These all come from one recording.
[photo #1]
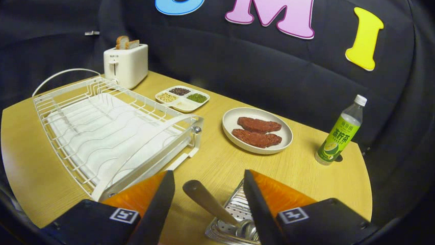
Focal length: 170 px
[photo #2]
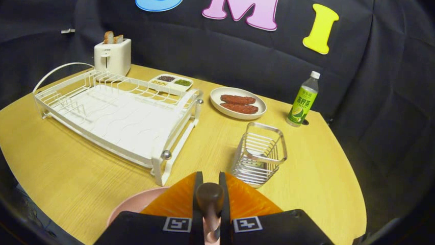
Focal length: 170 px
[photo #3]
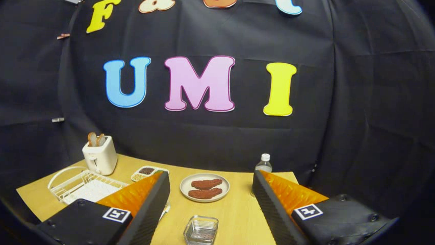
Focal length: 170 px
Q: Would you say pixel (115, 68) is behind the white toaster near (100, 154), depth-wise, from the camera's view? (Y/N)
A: Y
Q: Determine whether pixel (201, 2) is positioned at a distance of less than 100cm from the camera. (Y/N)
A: Y
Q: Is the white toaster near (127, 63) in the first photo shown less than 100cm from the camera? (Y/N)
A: Y
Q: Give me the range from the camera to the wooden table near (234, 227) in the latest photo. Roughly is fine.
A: Roughly 43cm
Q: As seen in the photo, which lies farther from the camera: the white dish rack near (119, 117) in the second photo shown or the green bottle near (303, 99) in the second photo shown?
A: The green bottle
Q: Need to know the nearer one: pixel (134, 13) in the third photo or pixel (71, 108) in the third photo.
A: Pixel (134, 13) in the third photo
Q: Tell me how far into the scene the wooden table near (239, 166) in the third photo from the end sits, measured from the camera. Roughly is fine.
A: Roughly 34cm
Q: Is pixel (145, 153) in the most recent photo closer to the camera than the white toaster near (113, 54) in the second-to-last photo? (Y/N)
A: N
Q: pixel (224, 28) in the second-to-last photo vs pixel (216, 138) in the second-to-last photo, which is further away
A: Pixel (224, 28) in the second-to-last photo
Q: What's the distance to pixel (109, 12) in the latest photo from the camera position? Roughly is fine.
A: Roughly 67cm
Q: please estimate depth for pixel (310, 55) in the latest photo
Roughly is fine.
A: Roughly 72cm
